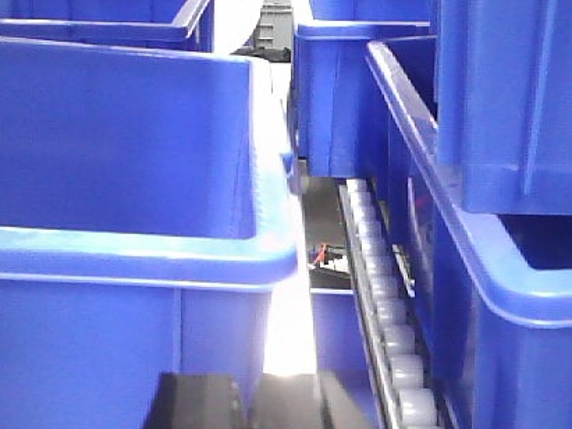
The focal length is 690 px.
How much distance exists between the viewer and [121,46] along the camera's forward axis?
60.5 centimetres

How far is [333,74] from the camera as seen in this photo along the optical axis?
2.370ft

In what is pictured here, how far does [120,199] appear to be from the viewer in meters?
0.577

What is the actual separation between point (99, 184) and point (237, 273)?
346 mm

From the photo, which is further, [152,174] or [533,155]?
[152,174]

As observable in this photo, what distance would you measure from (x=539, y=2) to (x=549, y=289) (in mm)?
121

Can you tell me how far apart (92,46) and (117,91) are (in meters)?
0.039

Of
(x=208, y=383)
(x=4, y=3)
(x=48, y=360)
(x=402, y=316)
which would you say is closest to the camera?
(x=208, y=383)

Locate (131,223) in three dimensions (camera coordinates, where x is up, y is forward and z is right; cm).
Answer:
(-0.8, 57.1, -13.0)

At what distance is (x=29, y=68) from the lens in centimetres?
54.2

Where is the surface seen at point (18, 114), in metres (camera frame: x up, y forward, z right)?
(0.082, 0.554, -0.219)

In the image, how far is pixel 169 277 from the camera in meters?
0.263

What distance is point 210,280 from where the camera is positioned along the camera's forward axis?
0.264 meters

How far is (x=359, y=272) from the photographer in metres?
0.633

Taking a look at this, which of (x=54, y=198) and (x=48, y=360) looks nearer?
(x=48, y=360)

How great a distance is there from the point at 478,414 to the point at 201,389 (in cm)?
26.9

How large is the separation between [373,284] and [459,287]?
202mm

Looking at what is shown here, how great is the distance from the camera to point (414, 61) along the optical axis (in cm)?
71.9

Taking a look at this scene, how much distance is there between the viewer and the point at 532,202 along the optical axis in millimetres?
345

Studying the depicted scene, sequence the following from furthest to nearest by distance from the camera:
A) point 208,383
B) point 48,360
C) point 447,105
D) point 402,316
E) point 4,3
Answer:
1. point 4,3
2. point 402,316
3. point 447,105
4. point 48,360
5. point 208,383

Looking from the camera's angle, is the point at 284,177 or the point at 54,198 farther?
the point at 54,198

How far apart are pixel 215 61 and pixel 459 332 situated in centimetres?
27.4

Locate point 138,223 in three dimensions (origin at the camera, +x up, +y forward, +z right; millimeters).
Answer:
(-8, 571, -124)
